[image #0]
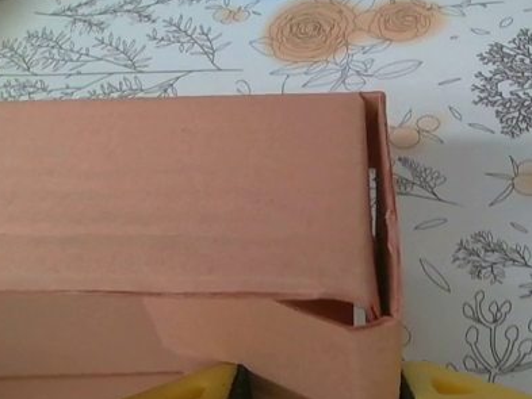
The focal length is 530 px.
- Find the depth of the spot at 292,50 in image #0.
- 23.6 cm
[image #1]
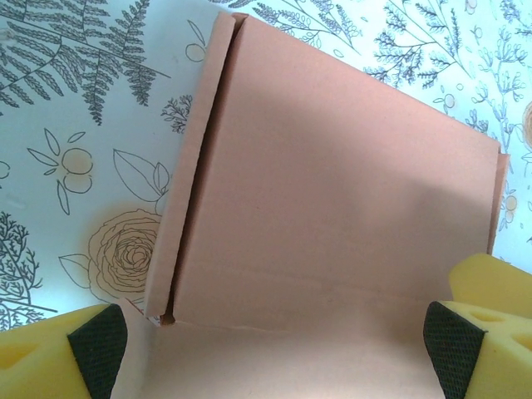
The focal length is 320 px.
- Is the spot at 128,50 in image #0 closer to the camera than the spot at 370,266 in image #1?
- no
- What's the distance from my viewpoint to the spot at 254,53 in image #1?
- 9.5 cm
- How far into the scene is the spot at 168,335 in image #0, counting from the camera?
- 9.2 cm
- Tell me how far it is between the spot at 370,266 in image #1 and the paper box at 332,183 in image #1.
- 3.4 cm
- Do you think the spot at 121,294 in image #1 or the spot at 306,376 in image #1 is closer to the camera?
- the spot at 306,376 in image #1
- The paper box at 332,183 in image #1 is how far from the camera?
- 11.0 cm
